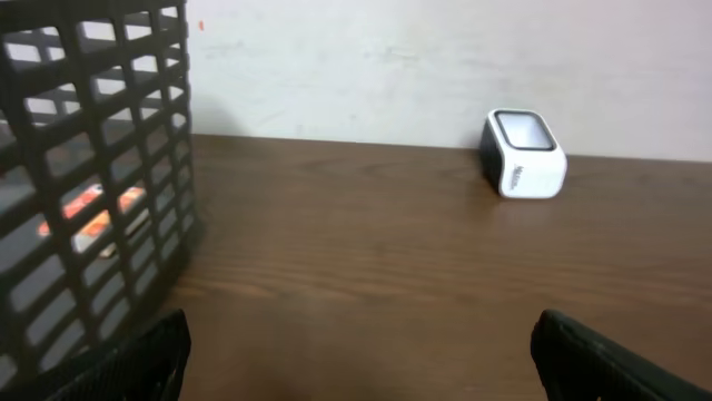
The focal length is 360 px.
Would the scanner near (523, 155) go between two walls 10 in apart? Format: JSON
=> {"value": true}
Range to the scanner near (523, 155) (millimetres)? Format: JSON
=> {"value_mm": 467}
